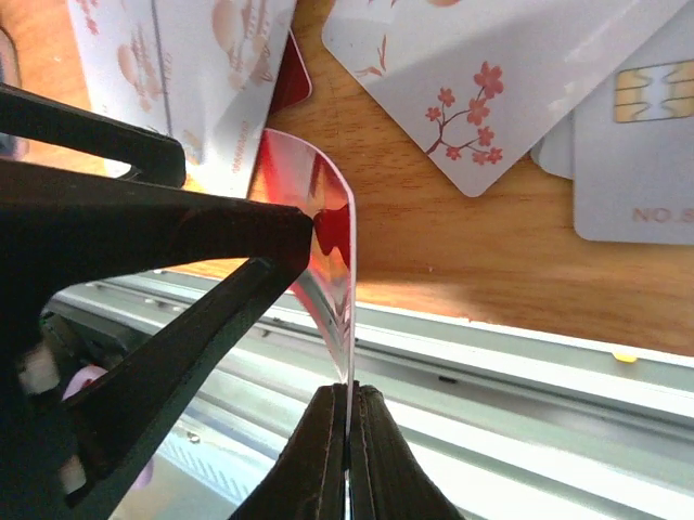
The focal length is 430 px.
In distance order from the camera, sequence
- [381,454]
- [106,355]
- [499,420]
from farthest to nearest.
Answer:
[106,355] → [499,420] → [381,454]

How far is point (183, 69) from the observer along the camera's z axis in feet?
0.442

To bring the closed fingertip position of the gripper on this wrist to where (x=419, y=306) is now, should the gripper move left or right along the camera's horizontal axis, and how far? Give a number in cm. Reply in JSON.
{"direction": "right", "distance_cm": 2.1}

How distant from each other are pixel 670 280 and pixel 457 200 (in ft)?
0.148

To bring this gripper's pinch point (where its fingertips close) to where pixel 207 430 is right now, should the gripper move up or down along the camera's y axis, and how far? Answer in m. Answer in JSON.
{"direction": "down", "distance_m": 0.067}

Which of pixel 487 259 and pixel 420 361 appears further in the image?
pixel 420 361

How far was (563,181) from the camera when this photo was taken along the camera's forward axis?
8.5cm

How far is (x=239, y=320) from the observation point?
0.293 ft

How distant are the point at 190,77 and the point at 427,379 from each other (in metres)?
0.128

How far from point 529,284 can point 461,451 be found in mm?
68

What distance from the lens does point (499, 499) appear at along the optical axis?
134 mm

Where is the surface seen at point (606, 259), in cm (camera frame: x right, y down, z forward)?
(5.4, 0.1, 8.7)

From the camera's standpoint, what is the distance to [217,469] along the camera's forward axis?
10.26 inches

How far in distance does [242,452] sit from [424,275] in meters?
0.171

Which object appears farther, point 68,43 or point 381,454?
point 68,43

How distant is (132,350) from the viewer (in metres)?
0.250

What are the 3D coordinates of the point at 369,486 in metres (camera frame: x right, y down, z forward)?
(0.004, 0.033, 0.061)

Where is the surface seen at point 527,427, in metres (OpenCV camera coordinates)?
(0.054, 0.050, 0.124)

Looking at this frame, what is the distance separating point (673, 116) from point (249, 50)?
0.099 metres

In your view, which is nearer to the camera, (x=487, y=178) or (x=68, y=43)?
(x=487, y=178)

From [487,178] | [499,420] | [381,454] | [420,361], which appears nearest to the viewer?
[381,454]

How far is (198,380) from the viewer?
0.083 metres

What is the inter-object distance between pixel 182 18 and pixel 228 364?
146 mm

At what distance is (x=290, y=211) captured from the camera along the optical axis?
94 mm

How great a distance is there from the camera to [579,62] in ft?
0.246

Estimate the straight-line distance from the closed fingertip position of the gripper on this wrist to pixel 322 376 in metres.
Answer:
0.071

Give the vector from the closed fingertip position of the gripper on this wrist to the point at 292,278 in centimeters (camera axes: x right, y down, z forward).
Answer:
(-1.3, -2.9, 0.7)
